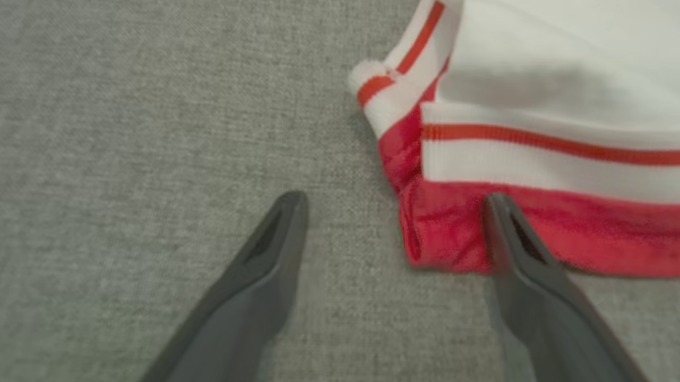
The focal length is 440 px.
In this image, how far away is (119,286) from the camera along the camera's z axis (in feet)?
0.294

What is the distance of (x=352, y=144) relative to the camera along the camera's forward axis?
0.106m

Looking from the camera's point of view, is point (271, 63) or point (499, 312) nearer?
point (499, 312)

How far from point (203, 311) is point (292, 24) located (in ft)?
0.272

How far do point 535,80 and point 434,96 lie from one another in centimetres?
2.2

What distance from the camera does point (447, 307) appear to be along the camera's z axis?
0.294ft

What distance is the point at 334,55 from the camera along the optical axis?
0.387ft

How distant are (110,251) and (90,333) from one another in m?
0.016

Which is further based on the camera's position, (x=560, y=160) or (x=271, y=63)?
(x=271, y=63)

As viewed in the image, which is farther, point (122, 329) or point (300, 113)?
point (300, 113)

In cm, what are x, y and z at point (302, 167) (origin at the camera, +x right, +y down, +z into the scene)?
(-0.8, -0.5, 10.2)

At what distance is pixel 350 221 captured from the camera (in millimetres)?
97

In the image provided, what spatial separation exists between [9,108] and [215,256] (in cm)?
6.3

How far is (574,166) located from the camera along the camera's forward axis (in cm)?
9.3

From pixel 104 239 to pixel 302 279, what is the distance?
0.041 m

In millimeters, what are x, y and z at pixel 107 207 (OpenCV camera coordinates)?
(-49, 3, 97)

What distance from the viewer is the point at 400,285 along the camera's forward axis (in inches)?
3.59

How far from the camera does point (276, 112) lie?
109mm

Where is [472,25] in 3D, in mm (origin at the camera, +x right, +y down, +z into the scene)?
(27, -34, 86)

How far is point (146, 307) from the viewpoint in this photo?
3.47 inches

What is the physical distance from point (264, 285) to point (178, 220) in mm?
29
